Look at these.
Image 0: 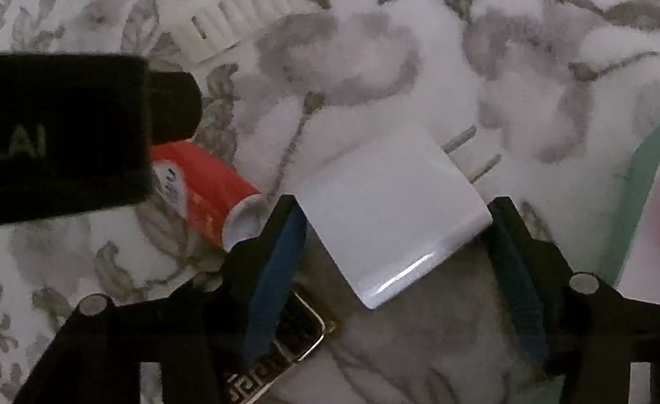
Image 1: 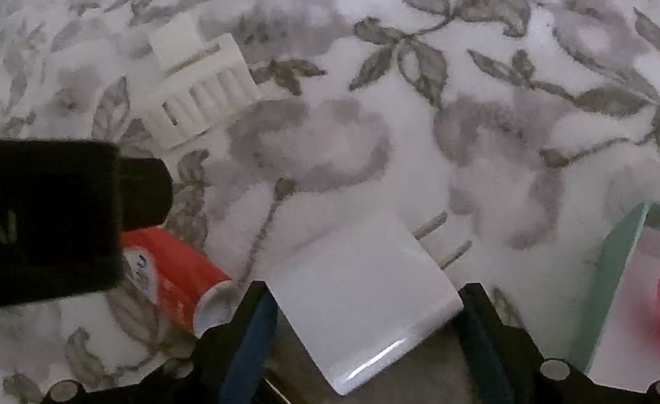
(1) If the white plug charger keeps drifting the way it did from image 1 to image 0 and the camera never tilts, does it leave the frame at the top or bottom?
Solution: Top
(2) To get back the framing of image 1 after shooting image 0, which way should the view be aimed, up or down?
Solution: Up
